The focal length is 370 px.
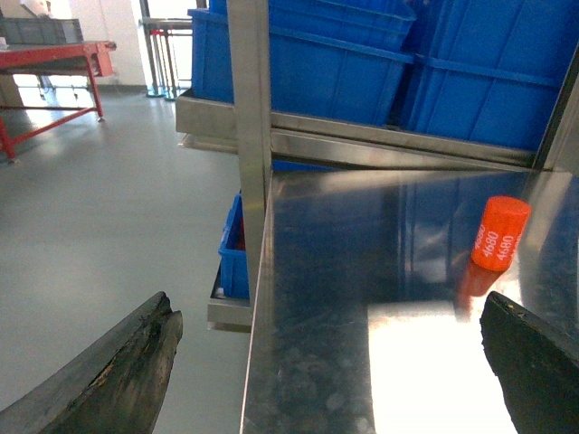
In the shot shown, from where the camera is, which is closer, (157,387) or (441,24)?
(157,387)

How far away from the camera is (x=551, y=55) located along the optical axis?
2.330 ft

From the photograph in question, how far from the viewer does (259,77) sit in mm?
642

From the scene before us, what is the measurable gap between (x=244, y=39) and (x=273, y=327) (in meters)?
0.483

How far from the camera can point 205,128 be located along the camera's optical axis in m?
0.739

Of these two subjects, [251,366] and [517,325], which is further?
[251,366]

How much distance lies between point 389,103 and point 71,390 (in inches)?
33.14

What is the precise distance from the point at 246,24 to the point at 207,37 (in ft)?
0.517

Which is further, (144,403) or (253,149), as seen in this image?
(253,149)

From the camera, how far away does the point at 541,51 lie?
2.322ft

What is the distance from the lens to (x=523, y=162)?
2.578 ft

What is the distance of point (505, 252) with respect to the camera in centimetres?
43.9

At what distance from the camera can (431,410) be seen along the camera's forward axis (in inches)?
11.63

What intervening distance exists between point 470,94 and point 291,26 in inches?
15.58

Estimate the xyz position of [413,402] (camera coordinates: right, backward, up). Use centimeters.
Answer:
(9.8, -30.1, -15.0)

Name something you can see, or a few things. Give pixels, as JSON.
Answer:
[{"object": "red-framed table", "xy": [53, 69]}]

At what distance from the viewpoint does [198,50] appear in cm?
73.7

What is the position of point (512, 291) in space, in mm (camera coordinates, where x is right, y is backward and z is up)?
(254, -422, -79)
